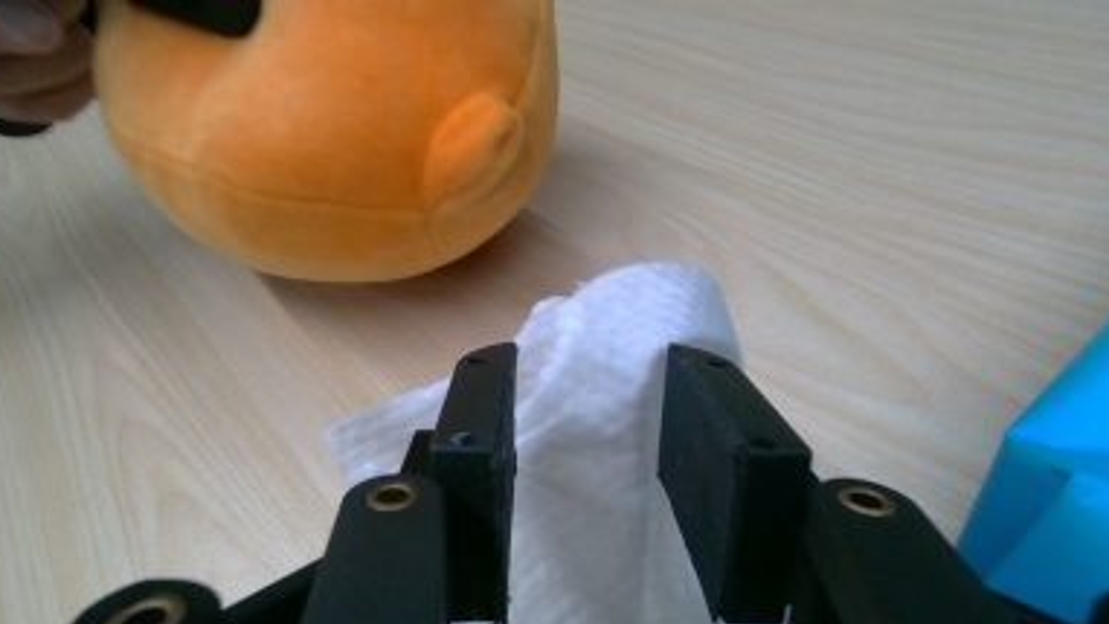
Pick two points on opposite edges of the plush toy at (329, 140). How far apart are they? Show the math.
Physical size ~ 13.3 cm
Edges: (114, 140), (553, 140)
Size in the image = 553 - 114 = 439 px
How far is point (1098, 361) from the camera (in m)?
0.109
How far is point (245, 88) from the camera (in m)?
0.169
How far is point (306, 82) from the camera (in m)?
0.166
